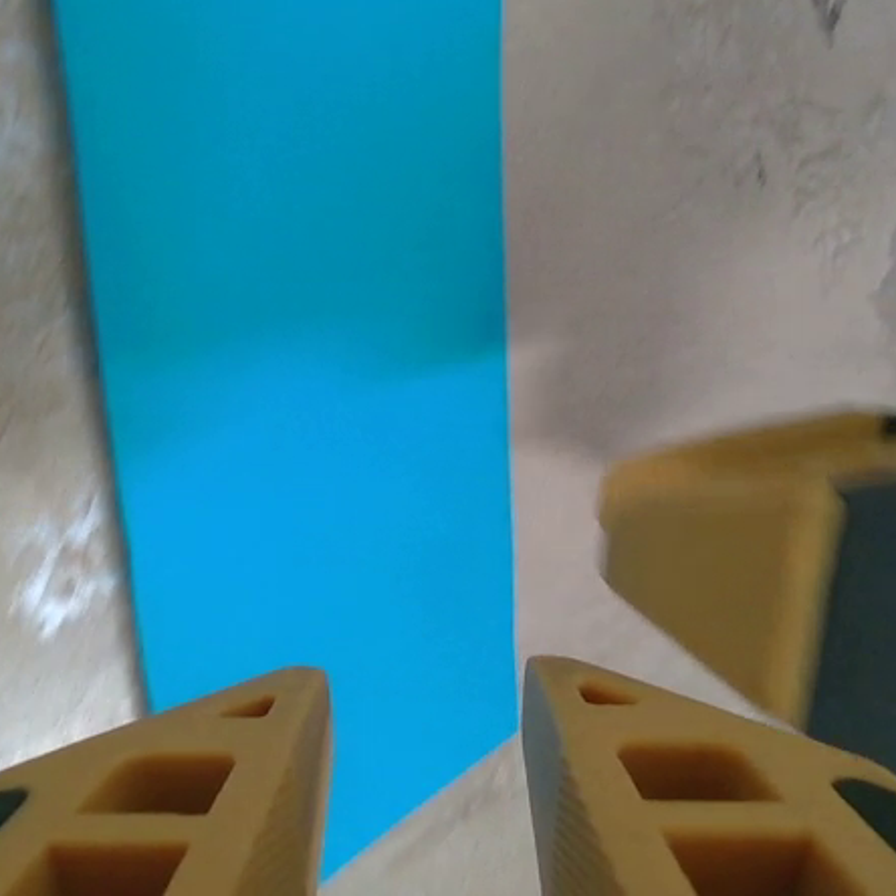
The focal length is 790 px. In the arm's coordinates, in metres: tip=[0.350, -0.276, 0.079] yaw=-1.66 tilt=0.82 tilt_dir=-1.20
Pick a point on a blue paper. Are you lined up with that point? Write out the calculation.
Blue paper: pixel (285, 89)
Where the gripper would land if lowered vertically: (178, 569)
Error right in the image ≈ 0.021 m
Error up in the image ≈ 0.084 m
Image right, in the arm's axes = (cos(yaw), sin(yaw)) = (cos(-1.66), sin(-1.66)) = (-0.089, -0.996)
Image up, in the arm's axes = (-sin(yaw), cos(yaw)) = (0.996, -0.089)
Move = error right × image right + error up × image up = 0.021 × (-0.089, -0.996) + 0.084 × (0.996, -0.089) = (0.082, -0.028) m
Goal = tip + move = (0.350, -0.276) + (0.082, -0.028) = (0.432, -0.304) m
Length of the move = √(0.082² + (-0.028)²) = 0.087 m
Lined up (within 0.02 m)? 0.087 ≥ 0.02, so no
